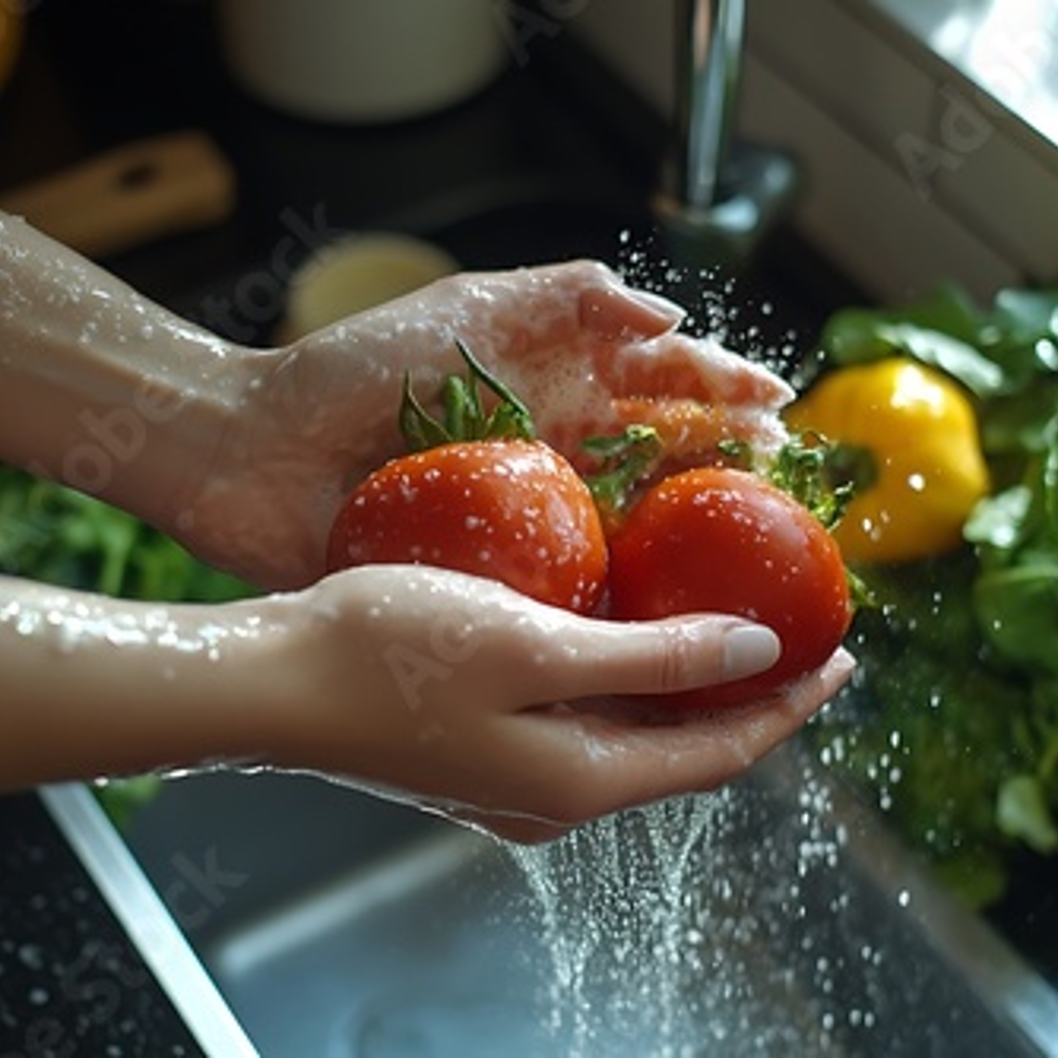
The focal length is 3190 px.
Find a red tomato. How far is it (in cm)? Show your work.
Location: (479, 521)
Endpoints: (346, 502), (603, 536)
Apparent size = √((603 - 346)² + (536 - 502)²) = 259 px
True size ≈ 7.4 cm
Depth = focal length × true size / apparent size = 3190 × 7.4 / 259 = 91.1 cm
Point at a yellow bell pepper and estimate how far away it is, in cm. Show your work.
Location: (901, 454)
Endpoints: (869, 365), (929, 555)
Apparent size = √((929 - 869)² + (555 - 365)²) = 199 px
True size ≈ 6.9 cm
Depth = focal length × true size / apparent size = 3190 × 6.9 / 199 = 110.6 cm
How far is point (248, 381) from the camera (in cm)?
100.0
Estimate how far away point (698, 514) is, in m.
0.919
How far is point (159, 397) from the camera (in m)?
0.993
